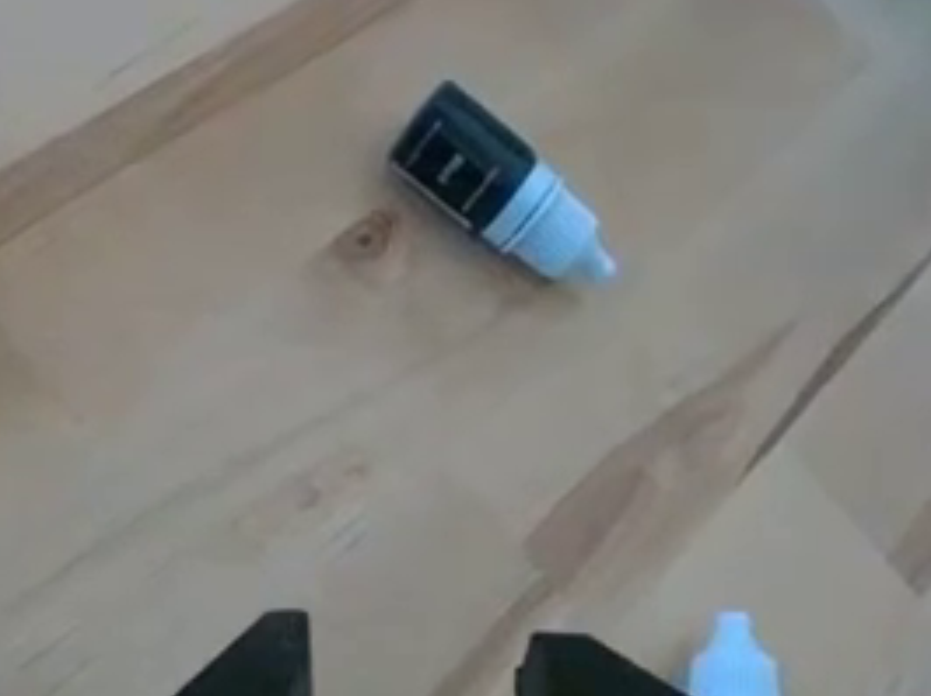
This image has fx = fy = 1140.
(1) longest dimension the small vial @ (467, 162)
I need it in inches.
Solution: Roughly 1.9 inches.
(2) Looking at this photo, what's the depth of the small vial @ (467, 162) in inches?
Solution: About 8.3 inches.
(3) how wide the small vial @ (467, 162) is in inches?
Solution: Best guess: 0.7 inches.
